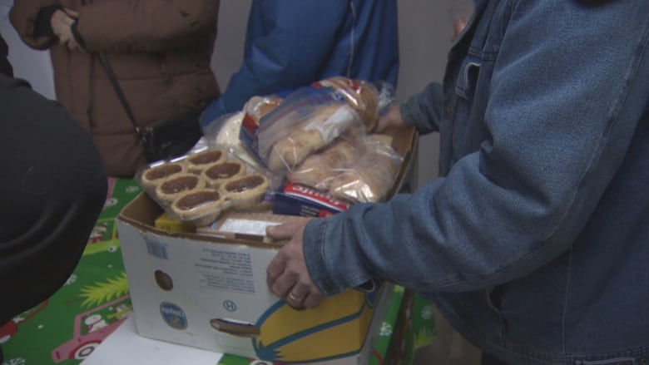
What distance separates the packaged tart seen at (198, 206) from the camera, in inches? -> roughly 50.3 inches
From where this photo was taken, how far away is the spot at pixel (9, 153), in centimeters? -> roughly 89.9 centimeters
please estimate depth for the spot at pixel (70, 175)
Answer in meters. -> roughly 0.927 meters
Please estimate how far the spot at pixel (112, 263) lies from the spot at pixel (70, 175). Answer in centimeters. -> roughly 62.0 centimeters
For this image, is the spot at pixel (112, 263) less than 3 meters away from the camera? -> yes
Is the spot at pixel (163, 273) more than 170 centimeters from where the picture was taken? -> no
